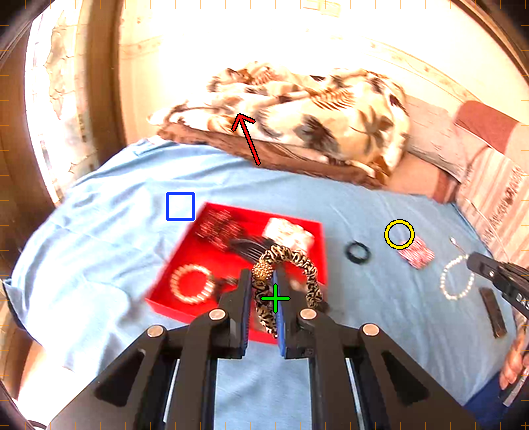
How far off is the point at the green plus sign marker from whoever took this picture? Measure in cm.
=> 9.4
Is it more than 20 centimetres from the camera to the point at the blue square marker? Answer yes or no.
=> yes
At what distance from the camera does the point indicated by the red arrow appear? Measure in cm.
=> 57.0
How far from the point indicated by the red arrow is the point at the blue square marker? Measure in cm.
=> 34.3
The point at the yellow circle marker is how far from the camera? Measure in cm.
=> 43.2
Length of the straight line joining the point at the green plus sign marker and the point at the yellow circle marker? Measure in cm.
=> 48.0
